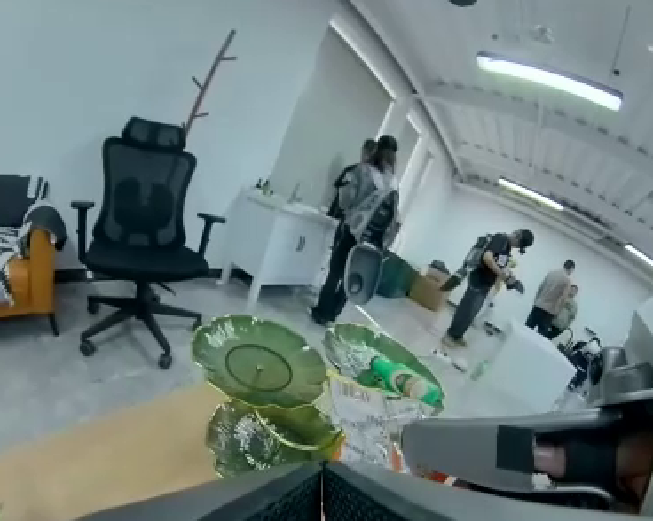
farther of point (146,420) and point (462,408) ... point (462,408)
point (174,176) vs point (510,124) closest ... point (174,176)
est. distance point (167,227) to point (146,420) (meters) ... 1.30
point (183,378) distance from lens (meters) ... 1.02
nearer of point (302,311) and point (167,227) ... point (167,227)
